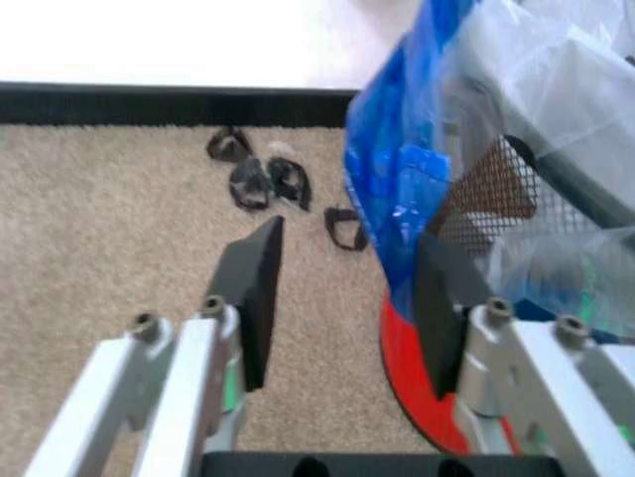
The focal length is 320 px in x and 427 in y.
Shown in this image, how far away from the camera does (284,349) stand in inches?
13.81

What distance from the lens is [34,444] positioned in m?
0.279

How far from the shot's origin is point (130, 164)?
43.2cm

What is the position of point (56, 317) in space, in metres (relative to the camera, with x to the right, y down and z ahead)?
(-0.273, 0.061, 0.330)

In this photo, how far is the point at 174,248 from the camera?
0.384m

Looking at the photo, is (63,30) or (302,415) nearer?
(302,415)

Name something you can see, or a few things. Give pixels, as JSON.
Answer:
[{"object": "blue strip", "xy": [397, 179]}]

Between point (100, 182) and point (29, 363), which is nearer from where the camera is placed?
point (29, 363)

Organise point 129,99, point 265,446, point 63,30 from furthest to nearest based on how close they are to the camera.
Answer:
point 129,99, point 63,30, point 265,446

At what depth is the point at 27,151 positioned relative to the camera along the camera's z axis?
418 mm

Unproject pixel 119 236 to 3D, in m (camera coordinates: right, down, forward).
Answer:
(-0.238, -0.003, 0.382)

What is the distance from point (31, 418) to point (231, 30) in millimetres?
372

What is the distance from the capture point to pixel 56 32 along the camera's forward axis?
1.236 feet

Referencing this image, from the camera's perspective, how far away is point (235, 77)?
444 millimetres

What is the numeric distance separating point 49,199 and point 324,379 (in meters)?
0.375

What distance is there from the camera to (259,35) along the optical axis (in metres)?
0.412

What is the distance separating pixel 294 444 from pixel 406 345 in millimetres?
129

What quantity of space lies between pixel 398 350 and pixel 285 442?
0.129 m
